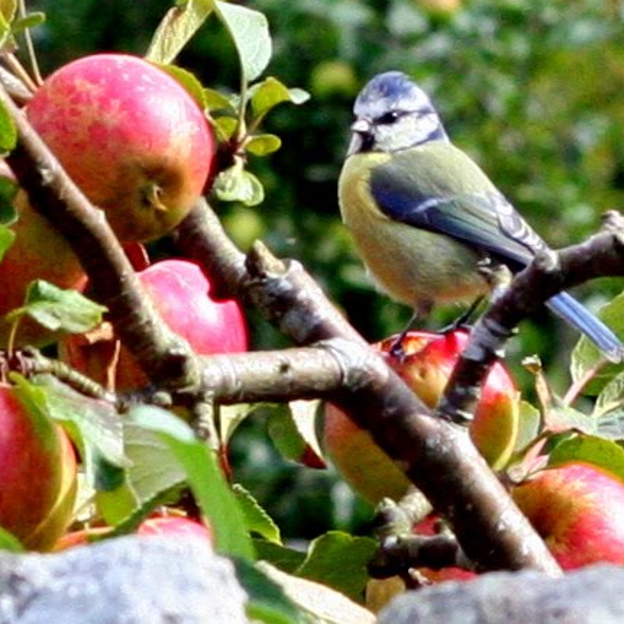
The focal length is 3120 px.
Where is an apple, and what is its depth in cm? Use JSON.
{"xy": [429, 387], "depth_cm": 98.4}
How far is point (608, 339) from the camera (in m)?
0.968
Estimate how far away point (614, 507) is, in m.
0.926
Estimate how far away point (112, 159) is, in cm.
86.7
